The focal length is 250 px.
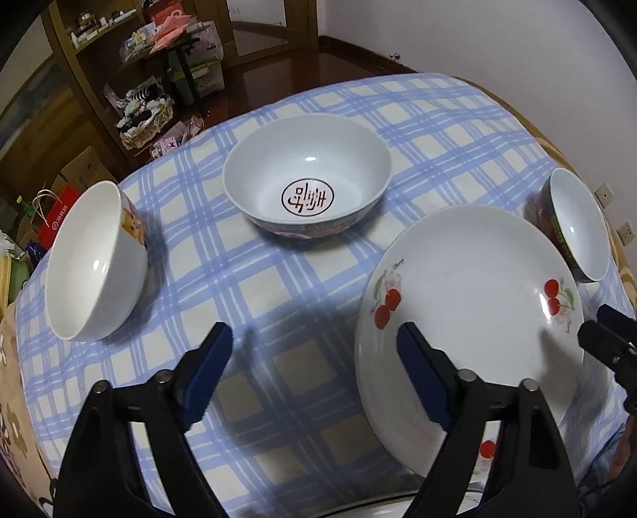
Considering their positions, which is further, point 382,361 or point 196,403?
point 382,361

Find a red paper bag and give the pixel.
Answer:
(56, 217)

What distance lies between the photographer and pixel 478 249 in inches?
6.10

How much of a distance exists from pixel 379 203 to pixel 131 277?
19.5 centimetres

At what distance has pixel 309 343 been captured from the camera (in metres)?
0.146

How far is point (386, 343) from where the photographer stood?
0.137 metres

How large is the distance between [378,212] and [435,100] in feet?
0.682

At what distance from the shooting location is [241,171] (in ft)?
0.537

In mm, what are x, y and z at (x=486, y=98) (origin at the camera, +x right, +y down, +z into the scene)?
(282, -267, 264)

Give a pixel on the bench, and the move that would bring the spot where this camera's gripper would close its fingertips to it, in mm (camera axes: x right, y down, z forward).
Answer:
[279,303], offset (-23, -6, 27)

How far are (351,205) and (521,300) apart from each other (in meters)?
0.158

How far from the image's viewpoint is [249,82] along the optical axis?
115.9cm

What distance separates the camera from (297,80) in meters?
1.145

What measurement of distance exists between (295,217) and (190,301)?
0.333 feet

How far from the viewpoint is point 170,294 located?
0.545 feet

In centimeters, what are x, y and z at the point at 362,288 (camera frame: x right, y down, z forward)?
(3.1, 1.9, 15.8)

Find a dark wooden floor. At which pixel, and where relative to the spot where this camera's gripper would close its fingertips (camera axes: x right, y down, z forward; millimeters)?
(279, 68), offset (-237, -1290, 1110)

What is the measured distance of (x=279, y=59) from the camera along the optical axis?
1318 mm

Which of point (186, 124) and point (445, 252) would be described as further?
point (186, 124)

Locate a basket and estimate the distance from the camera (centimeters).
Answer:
(145,120), 70.7 centimeters

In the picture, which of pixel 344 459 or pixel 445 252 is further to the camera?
pixel 445 252
